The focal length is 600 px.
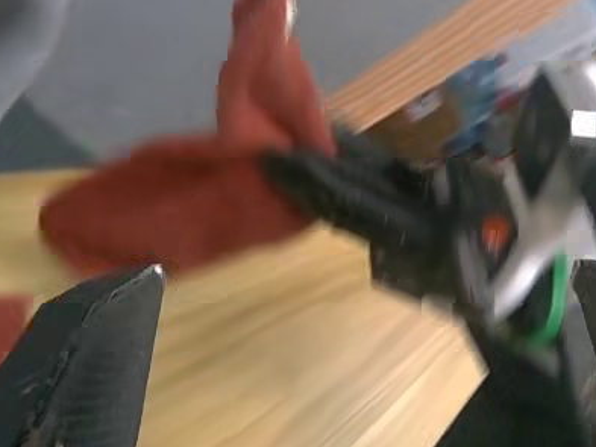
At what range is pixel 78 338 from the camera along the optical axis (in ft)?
0.233

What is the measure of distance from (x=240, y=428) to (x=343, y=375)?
4.58 inches

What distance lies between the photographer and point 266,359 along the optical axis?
0.399 metres

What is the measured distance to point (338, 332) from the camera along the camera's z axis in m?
0.471

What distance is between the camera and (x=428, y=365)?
0.538 m

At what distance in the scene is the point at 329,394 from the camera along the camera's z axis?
16.79 inches

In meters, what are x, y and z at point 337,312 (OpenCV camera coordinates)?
(0.031, 0.072, 0.483)

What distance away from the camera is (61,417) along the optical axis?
6.5cm

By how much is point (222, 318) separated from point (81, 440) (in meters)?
0.322

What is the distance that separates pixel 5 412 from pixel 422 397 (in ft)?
1.581

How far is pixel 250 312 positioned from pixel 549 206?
23.8cm

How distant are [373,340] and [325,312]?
5.9cm

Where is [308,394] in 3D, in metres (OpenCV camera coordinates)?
(0.006, 0.117, 0.411)

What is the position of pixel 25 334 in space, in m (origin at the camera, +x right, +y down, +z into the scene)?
(-0.033, 0.013, 0.074)

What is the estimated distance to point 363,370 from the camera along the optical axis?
0.470 metres

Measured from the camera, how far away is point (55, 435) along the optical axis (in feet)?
0.209

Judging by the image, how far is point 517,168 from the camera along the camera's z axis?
23.4 centimetres

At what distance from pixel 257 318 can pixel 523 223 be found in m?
0.225
